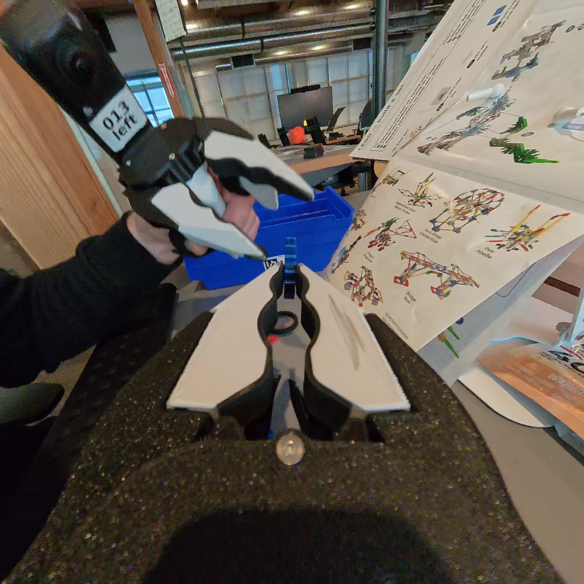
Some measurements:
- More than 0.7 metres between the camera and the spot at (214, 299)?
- No
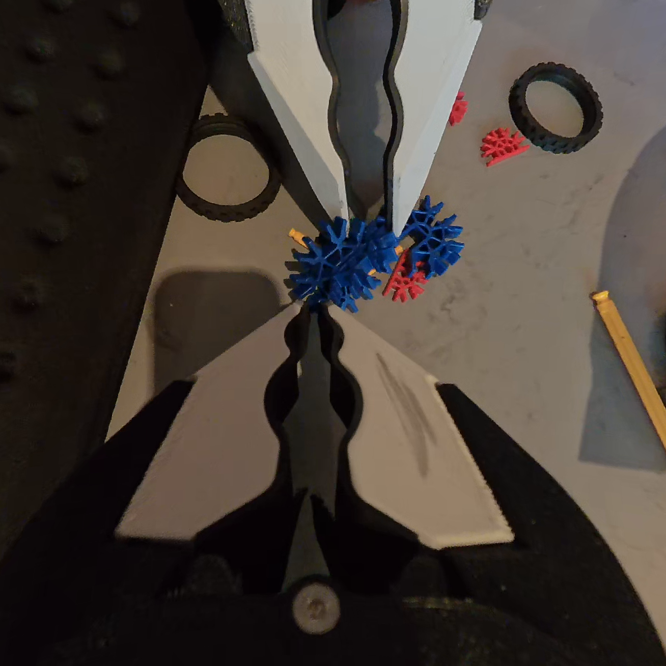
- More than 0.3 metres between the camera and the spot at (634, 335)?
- No
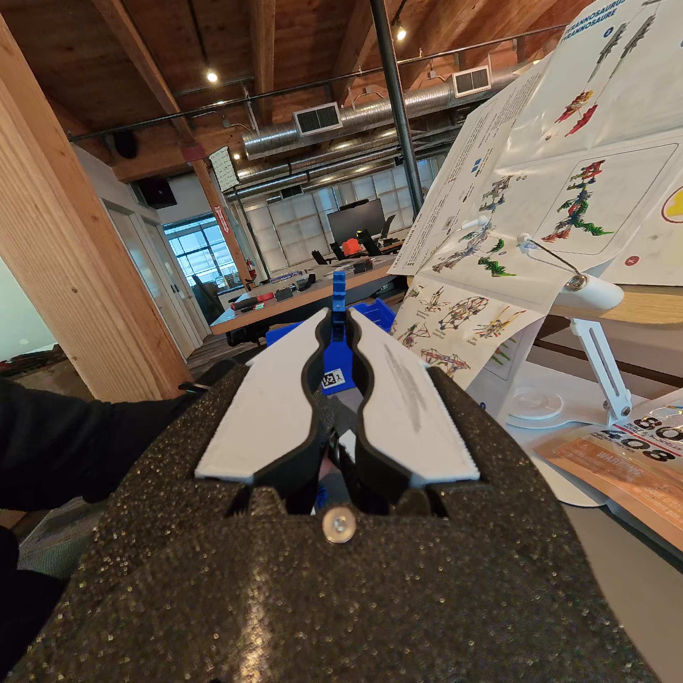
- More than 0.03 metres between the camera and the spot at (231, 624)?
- Yes
